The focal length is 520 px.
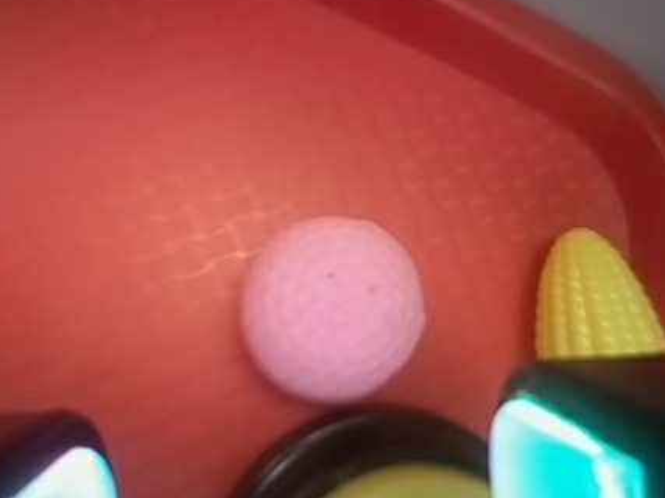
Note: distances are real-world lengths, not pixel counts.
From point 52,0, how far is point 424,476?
15.6 centimetres

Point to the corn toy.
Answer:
[594,294]

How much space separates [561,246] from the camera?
0.467 feet

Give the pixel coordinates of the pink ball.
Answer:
(334,305)

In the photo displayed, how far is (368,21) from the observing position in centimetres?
15.5

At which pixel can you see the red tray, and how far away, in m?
(72, 111), 0.134 m

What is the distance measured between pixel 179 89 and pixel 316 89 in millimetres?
39

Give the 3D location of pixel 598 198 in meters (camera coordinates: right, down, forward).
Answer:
(0.084, -0.016, 0.162)

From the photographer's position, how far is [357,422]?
4.82 inches

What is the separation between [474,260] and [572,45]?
0.070 m

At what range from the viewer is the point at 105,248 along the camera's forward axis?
0.426 feet

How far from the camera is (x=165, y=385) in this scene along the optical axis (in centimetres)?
12.7

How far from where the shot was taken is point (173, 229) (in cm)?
13.5

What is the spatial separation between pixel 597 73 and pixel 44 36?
0.159 meters

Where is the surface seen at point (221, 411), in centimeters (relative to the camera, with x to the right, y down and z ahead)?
(-2.8, 4.1, 12.8)

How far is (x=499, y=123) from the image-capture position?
0.523ft

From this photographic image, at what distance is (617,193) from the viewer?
16.2 cm
